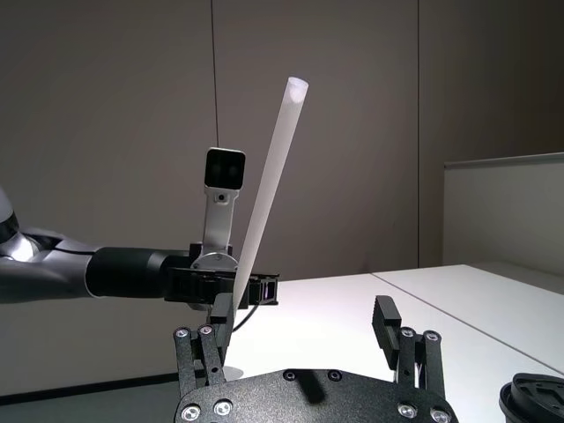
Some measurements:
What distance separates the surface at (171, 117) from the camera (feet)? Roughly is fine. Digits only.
5
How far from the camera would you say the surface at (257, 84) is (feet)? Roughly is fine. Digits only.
5
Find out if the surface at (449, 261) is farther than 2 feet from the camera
yep
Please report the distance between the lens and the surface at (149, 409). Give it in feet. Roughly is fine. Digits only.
5
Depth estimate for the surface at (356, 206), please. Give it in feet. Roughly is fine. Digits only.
6
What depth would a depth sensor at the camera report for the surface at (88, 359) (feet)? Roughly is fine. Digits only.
5
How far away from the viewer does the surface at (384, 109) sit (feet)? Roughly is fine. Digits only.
6
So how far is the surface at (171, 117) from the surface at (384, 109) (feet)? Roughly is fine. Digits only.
3
